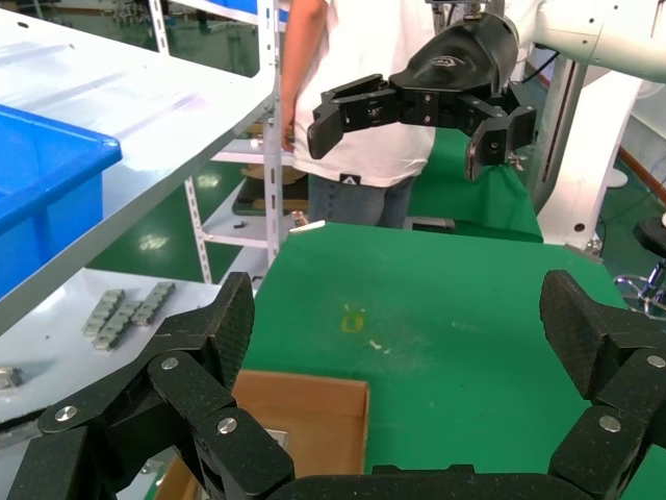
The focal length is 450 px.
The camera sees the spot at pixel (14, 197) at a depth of 28 cm.
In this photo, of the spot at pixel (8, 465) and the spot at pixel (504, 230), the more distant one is the spot at pixel (504, 230).
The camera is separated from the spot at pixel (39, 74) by 63 cm.
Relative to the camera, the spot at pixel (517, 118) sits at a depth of 27 cm.
